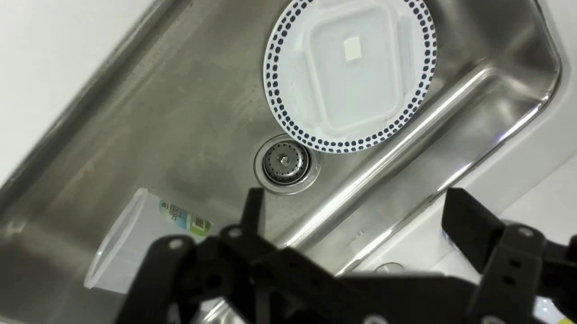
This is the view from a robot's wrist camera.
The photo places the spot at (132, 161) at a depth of 48 cm.
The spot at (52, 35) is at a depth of 33 cm.
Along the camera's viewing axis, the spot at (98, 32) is 34 cm out.
